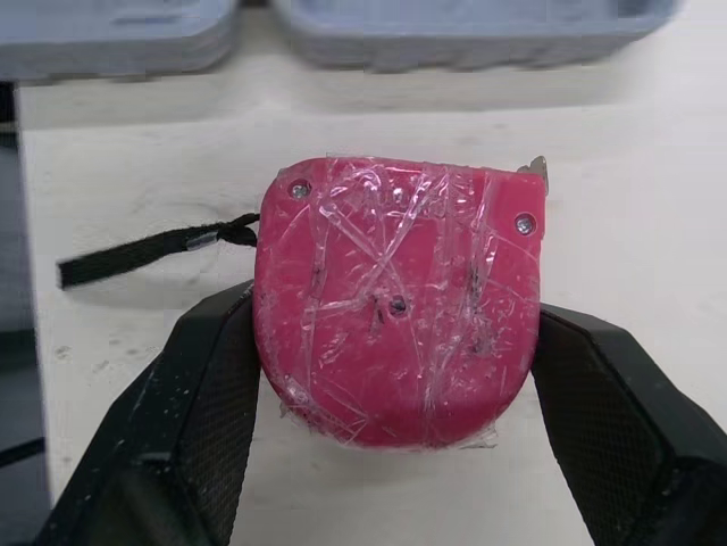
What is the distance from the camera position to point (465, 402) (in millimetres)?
84

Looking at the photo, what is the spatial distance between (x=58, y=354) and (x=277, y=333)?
0.07m

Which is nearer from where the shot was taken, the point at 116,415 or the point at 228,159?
the point at 116,415

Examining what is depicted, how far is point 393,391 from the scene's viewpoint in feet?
0.27

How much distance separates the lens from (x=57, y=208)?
0.381 feet

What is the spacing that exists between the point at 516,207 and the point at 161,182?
92 millimetres

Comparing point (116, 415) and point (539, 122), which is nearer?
point (116, 415)

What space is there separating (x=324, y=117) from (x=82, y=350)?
9.0 centimetres

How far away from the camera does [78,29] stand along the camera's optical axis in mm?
104

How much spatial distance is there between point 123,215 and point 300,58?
0.218 ft

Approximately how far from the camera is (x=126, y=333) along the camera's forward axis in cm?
11.6

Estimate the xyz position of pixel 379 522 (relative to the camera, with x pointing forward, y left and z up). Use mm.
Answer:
(91, -3, -51)

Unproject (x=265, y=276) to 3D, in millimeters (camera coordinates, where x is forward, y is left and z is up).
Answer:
(85, 19, 0)

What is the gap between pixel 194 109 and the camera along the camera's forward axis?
4.87 inches

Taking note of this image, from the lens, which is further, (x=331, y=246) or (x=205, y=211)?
(x=205, y=211)

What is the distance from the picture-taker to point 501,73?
138 millimetres

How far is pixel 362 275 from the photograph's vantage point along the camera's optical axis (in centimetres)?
8.5

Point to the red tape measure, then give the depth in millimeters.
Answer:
(398, 296), 85 millimeters
